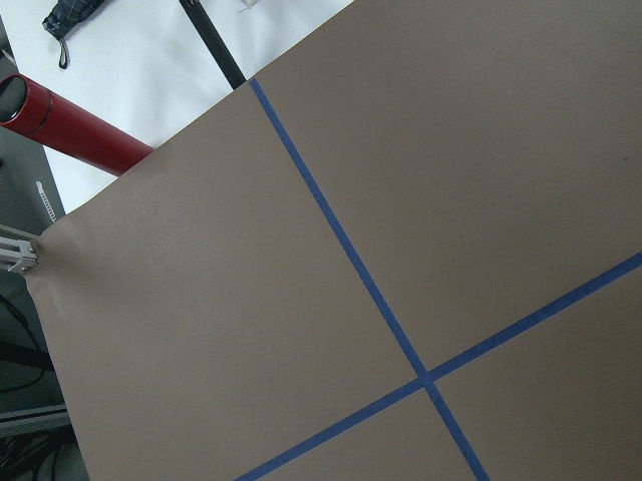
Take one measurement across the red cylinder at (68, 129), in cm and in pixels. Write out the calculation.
Real size ≈ 5.8 cm
Endpoints: (57, 149), (80, 108)
Apparent size = √((80 − 57)² + (149 − 108)²) = 47 px
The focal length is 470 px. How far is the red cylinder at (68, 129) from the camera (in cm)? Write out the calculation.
Depth = focal length × real size ÷ apparent size = 470 × 5.8 ÷ 47 = 58.0 cm
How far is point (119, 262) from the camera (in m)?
0.584
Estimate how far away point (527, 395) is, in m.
0.410
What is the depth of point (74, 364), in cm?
57.6
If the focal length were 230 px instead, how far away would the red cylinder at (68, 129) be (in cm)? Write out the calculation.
Depth = focal length × real size ÷ apparent size = 230 × 5.8 ÷ 47 = 28.4 cm
